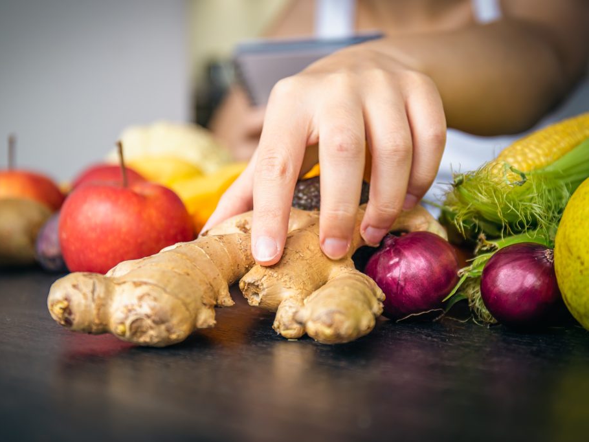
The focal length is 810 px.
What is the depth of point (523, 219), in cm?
39.5
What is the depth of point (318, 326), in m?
0.315
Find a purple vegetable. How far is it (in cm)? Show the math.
Pixel: (413, 272)
Endpoints: (383, 291), (452, 248)
Size in pixels = √((452 − 383)² + (291 − 248)²) = 81 px
Actual size ≈ 3.8 cm
Distance = focal length × actual size / size in pixels = 810 × 3.8 / 81 = 38.0 cm
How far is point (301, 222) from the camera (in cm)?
39.4
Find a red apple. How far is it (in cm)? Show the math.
Pixel: (119, 224)
Endpoints: (59, 237), (185, 211)
Size in pixels = √((185 − 59)² + (237 − 211)²) = 129 px
Actual size ≈ 7.3 cm
Distance = focal length × actual size / size in pixels = 810 × 7.3 / 129 = 45.8 cm
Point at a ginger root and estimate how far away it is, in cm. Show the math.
Pixel: (206, 282)
Endpoints: (47, 302), (445, 236)
Size in pixels = √((445 − 47)² + (302 − 236)²) = 403 px
Actual size ≈ 16.6 cm
Distance = focal length × actual size / size in pixels = 810 × 16.6 / 403 = 33.4 cm
